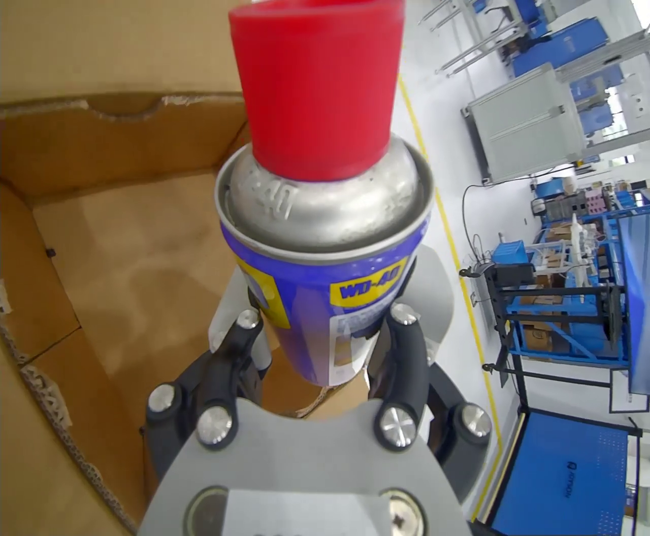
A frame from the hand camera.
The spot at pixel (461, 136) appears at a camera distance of 8.4 feet.
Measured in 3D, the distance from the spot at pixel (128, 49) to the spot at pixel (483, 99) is 11.7 feet.
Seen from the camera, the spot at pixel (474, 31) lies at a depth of 7.5 feet.
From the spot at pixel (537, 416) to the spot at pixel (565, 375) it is 2.0 feet.
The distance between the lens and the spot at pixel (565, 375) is 7.6 feet.
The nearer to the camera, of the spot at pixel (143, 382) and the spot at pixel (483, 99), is the spot at pixel (143, 382).
